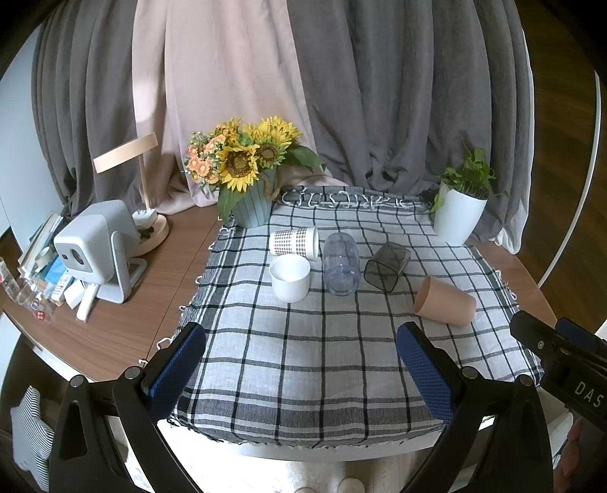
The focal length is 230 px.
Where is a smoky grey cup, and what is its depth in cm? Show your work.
Pixel: (386, 266)
Edge pixels: (370, 257), (402, 273)
Size in the image = sqrt((402 - 370)^2 + (273 - 257)^2) = 36 px
Real size: about 6.5 cm
Depth = focal length * real size / size in the image = 230 * 6.5 / 36 = 41.5 cm
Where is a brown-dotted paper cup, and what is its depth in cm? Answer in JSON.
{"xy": [294, 241], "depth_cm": 46.1}
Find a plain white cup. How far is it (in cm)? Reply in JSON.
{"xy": [290, 278], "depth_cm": 40.0}
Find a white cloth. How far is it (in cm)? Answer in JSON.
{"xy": [303, 349], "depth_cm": 33.7}
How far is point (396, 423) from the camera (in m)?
0.237
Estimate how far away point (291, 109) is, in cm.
51.8
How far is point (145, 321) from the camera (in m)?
0.364
